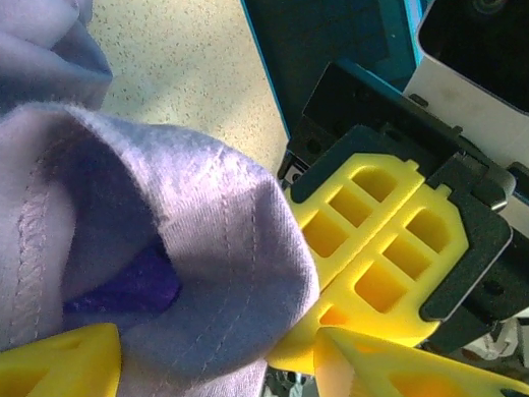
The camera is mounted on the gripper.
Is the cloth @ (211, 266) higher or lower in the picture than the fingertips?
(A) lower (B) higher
(B) higher
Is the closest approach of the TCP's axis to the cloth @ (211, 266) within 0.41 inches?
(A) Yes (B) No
(B) No
